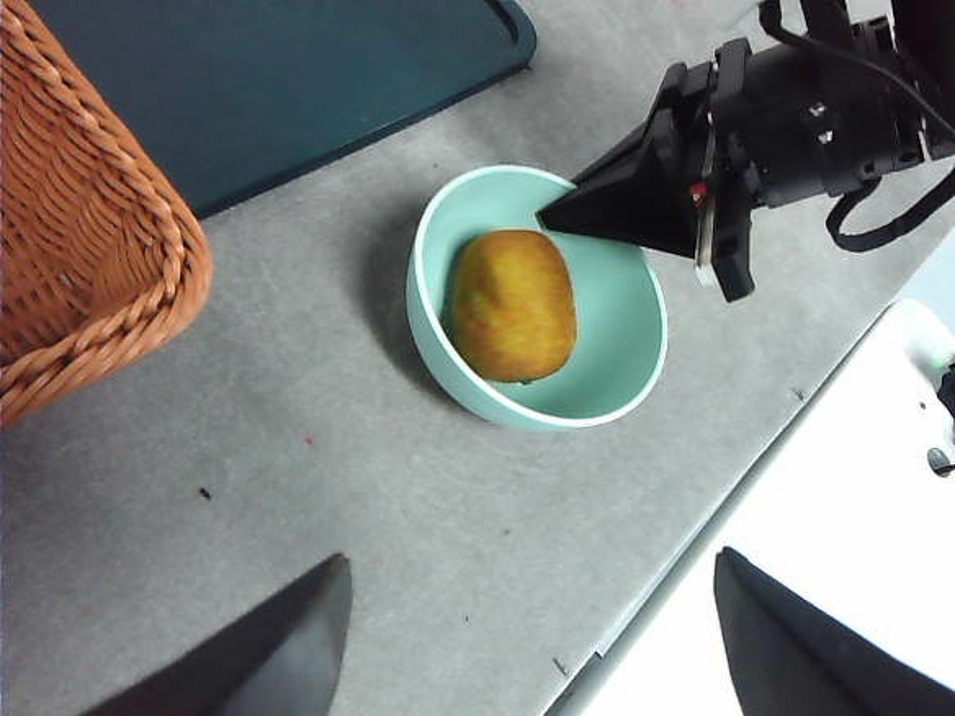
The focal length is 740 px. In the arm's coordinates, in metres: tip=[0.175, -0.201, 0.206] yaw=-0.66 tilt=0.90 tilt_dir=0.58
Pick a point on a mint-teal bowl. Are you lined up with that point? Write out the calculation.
Mint-teal bowl: at (630, 350)
Going straight down, the gripper lands at: (349, 687)
Gap right in the picture ≈ 0.101 m
Gap up in the picture ≈ 0.140 m
Picture right, in the arm's axes = (cos(yaw), sin(yaw)) = (cos(-0.66), sin(-0.66)) = (0.790, -0.613)
Picture up, in the arm's axes = (-sin(yaw), cos(yaw)) = (0.613, 0.790)
Move = gap right · picture right + gap up · picture up = 0.101 · (0.790, -0.613) + 0.140 · (0.613, 0.790) = (0.166, 0.049) m
Target = tip + move = (0.175, -0.201) + (0.166, 0.049) = (0.341, -0.152) m
Distance to move = √(0.166² + 0.049²) = 0.173 m
Lined up (within 0.02 m)? 0.173 ≥ 0.02, so no
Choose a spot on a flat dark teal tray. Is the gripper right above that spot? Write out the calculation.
Flat dark teal tray: at (260, 80)
Going straight down, the gripper lands at: (349, 687)
Gap right in the picture ≈ -0.075 m
Gap up in the picture ≈ 0.261 m
Picture right, in the arm's axes = (cos(yaw), sin(yaw)) = (cos(-0.66), sin(-0.66)) = (0.790, -0.613)
Picture up, in the arm's axes = (-sin(yaw), cos(yaw)) = (0.613, 0.790)
Move = gap right · picture right + gap up · picture up = -0.075 · (0.790, -0.613) + 0.261 · (0.613, 0.790) = (0.101, 0.252) m
Target = tip + move = (0.175, -0.201) + (0.101, 0.252) = (0.276, 0.051) m
Distance to move = √(0.101² + 0.252²) = 0.271 m
Lined up (within 0.02 m)? 0.271 ≥ 0.02, so no
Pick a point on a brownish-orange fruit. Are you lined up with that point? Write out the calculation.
Brownish-orange fruit: at (514, 308)
Going straight down, the gripper lands at: (349, 687)
Gap right in the picture ≈ 0.043 m
Gap up in the picture ≈ 0.146 m
Picture right, in the arm's axes = (cos(yaw), sin(yaw)) = (cos(-0.66), sin(-0.66)) = (0.790, -0.613)
Picture up, in the arm's axes = (-sin(yaw), cos(yaw)) = (0.613, 0.790)
Move = gap right · picture right + gap up · picture up = 0.043 · (0.790, -0.613) + 0.146 · (0.613, 0.790) = (0.123, 0.089) m
Target = tip + move = (0.175, -0.201) + (0.123, 0.089) = (0.298, -0.112) m
Distance to move = √(0.123² + 0.089²) = 0.152 m
Lined up (within 0.02 m)? 0.152 ≥ 0.02, so no
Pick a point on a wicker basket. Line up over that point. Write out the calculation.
Wicker basket: at (80, 231)
Going straight down, the gripper lands at: (349, 687)
Gap right in the picture ≈ -0.118 m
Gap up in the picture ≈ 0.142 m
Picture right, in the arm's axes = (cos(yaw), sin(yaw)) = (cos(-0.66), sin(-0.66)) = (0.790, -0.613)
Picture up, in the arm's axes = (-sin(yaw), cos(yaw)) = (0.613, 0.790)
Move = gap right · picture right + gap up · picture up = -0.118 · (0.790, -0.613) + 0.142 · (0.613, 0.790) = (-0.006, 0.185) m
Target = tip + move = (0.175, -0.201) + (-0.006, 0.185) = (0.169, -0.016) m
Distance to move = √((-0.006)² + 0.185²) = 0.185 m
Lined up already (within 0.02 m)? 0.185 ≥ 0.02, so no
